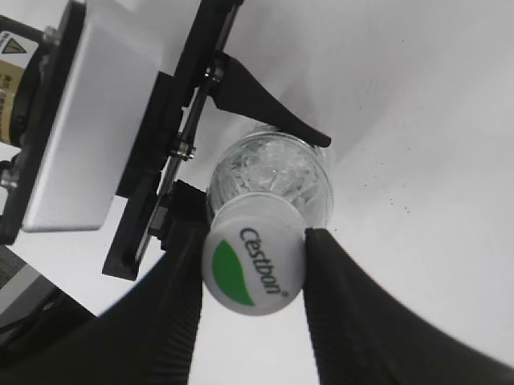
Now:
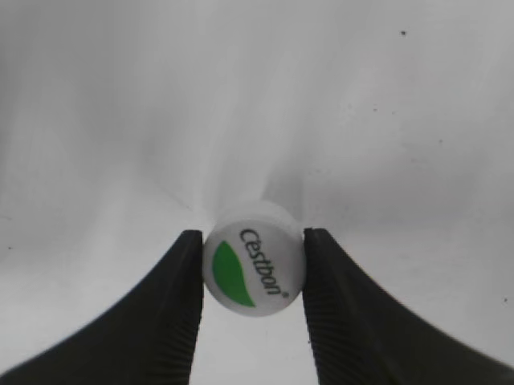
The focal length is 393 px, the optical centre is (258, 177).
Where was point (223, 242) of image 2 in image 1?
moved
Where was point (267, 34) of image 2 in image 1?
out of view
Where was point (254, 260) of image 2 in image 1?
moved
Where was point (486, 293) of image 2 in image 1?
out of view
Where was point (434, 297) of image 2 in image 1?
out of view
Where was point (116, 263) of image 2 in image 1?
[453, 282]
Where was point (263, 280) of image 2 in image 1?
moved
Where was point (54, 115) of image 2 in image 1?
[469, 211]
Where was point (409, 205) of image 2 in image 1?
out of view
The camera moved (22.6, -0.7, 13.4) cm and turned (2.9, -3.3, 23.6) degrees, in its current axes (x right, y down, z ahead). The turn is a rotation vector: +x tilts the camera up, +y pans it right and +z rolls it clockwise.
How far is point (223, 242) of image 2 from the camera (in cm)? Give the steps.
Match in image 1: it moved, so can't triangulate
Depth ≈ 10.8 cm
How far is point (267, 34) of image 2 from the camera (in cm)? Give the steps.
Match in image 1: out of view, so can't triangulate
Depth ≈ 11.8 cm
